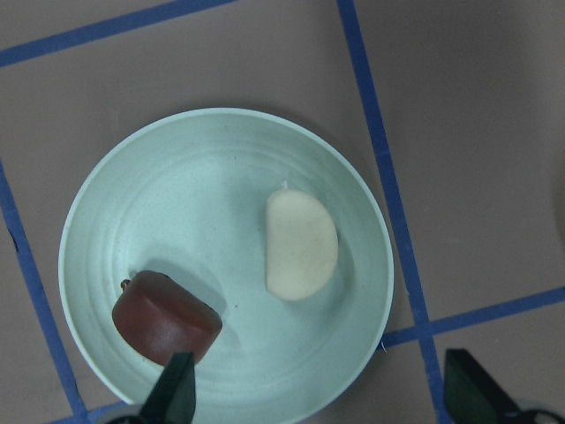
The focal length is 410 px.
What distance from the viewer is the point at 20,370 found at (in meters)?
0.277

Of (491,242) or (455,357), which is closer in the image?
(455,357)

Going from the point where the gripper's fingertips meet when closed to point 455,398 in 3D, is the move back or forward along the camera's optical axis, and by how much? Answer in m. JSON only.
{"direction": "back", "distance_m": 0.024}

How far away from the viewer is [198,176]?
25.9 centimetres

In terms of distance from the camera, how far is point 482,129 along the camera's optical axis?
0.260 meters

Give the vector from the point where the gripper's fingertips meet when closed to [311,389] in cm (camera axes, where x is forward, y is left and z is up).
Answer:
(10.2, -0.4, -5.6)

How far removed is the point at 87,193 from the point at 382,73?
193 millimetres

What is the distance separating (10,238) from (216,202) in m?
0.139

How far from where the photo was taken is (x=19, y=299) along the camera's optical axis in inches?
10.68

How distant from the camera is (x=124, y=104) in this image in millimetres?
257

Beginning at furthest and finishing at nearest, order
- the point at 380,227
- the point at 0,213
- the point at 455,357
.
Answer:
the point at 0,213 > the point at 380,227 > the point at 455,357

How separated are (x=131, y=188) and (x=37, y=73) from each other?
0.094 meters

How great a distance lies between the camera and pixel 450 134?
0.855 ft

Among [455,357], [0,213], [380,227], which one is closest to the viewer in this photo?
[455,357]

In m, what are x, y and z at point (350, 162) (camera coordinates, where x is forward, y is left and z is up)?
(0.262, -0.041, 0.031)

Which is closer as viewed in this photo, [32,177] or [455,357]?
[455,357]

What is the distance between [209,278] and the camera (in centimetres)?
26.7

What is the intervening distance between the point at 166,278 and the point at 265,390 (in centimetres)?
9.9

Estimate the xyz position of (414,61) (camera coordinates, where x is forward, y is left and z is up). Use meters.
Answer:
(0.255, -0.080, 0.094)

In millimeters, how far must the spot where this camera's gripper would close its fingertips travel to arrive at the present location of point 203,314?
105

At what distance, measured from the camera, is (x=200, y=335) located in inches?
9.28

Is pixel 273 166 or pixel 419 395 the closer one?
pixel 273 166

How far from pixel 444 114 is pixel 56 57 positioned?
9.71 inches

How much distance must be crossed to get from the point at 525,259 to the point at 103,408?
303mm

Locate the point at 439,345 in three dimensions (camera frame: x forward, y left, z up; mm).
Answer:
(276, -103, -91)

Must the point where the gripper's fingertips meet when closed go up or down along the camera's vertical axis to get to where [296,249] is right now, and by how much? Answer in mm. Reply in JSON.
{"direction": "up", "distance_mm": 37}

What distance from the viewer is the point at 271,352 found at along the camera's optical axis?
0.273m
